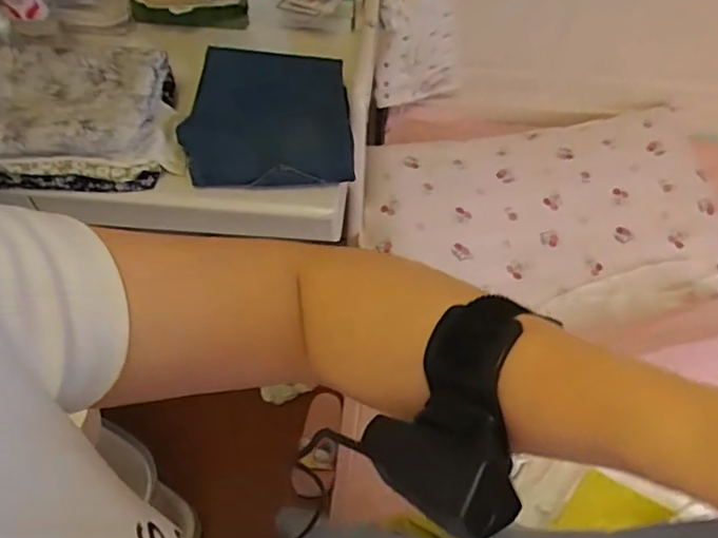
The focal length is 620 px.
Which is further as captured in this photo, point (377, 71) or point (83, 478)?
point (377, 71)

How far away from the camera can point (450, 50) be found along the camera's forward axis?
1183mm

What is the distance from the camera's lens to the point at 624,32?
115.9cm

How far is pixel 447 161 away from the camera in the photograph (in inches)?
46.21

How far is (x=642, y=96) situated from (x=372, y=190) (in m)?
0.596

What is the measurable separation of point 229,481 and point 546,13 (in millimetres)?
1208

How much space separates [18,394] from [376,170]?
3.305 feet

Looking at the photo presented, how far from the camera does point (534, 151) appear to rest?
118.2 centimetres

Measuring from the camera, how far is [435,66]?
1.213 meters

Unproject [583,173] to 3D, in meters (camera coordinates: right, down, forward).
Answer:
(0.420, -0.178, 1.156)

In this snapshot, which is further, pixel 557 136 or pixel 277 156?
pixel 557 136

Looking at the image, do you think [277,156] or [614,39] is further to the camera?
[614,39]

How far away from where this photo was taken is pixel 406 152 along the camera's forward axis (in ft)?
3.947

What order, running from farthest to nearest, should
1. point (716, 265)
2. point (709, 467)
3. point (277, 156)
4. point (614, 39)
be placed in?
point (614, 39), point (716, 265), point (277, 156), point (709, 467)

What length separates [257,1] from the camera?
1.119 meters

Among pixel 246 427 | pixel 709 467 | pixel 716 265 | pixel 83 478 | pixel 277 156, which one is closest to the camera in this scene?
pixel 709 467

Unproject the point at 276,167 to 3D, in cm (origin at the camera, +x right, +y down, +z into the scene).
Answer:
(-11.5, -14.2, 87.4)

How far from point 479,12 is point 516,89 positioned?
0.202 metres

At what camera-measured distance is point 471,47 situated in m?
1.190

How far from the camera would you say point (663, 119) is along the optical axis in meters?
1.212

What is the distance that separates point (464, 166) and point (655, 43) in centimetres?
42.9

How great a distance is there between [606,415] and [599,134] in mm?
1103

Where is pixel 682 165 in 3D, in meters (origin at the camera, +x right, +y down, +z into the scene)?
(0.600, -0.192, 1.143)
